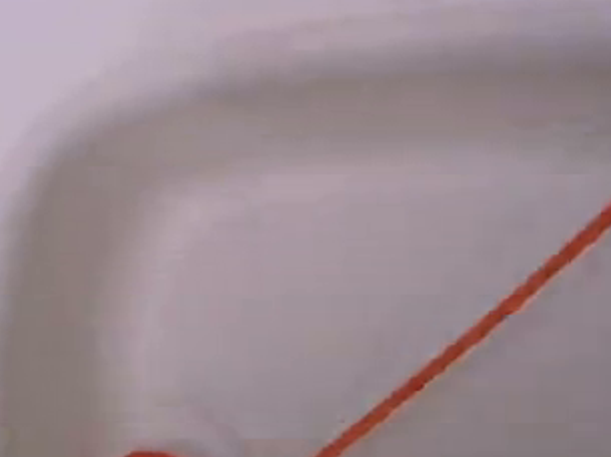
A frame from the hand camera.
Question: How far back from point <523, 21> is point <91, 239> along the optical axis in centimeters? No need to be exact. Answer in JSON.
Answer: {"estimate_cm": 3}

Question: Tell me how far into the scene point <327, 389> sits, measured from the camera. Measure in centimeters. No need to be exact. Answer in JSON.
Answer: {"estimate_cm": 19}

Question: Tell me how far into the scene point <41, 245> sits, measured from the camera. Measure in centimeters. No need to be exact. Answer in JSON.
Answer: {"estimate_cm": 19}

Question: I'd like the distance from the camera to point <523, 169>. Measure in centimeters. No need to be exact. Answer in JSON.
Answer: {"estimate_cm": 19}

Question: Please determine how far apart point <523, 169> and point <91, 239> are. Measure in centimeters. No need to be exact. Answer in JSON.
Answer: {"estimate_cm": 11}

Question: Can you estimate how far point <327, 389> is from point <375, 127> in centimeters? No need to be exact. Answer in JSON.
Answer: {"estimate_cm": 6}

